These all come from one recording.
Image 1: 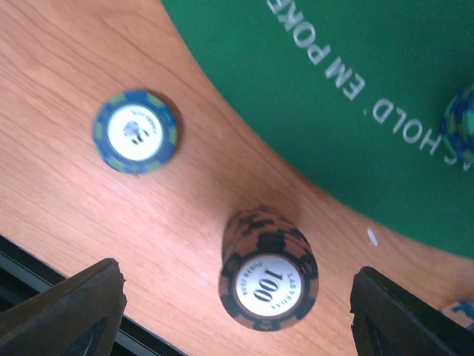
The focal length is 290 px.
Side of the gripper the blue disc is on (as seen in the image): left
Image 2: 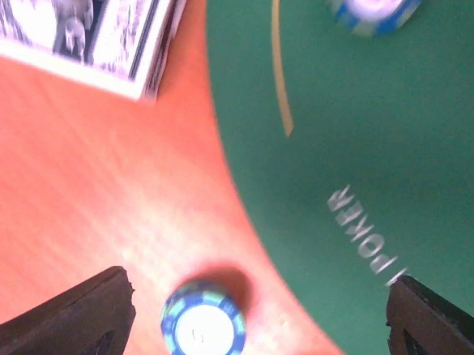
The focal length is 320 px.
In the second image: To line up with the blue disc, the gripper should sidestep right.
